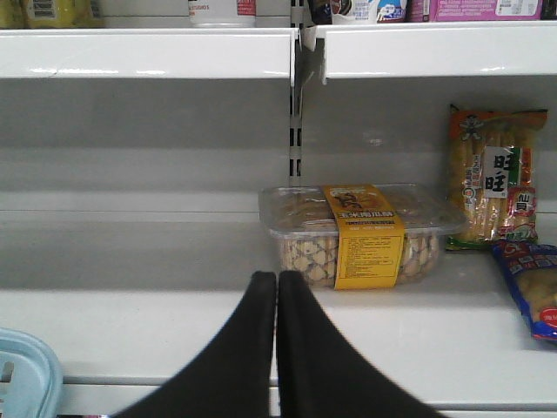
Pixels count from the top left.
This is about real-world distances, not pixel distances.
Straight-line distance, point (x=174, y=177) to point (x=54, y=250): 20.1 centimeters.
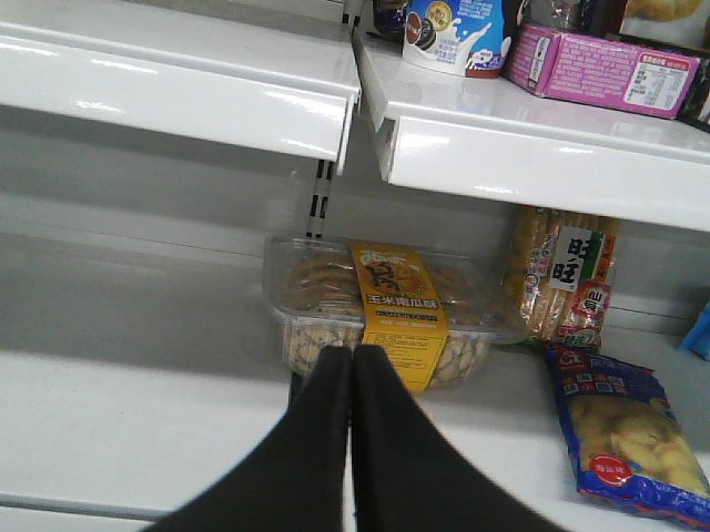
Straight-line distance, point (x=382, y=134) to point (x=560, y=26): 29.0 centimeters.
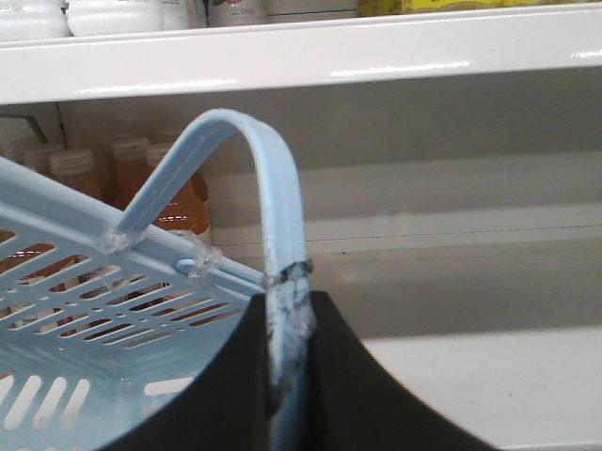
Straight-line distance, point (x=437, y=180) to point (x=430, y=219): 5.5 centimeters.
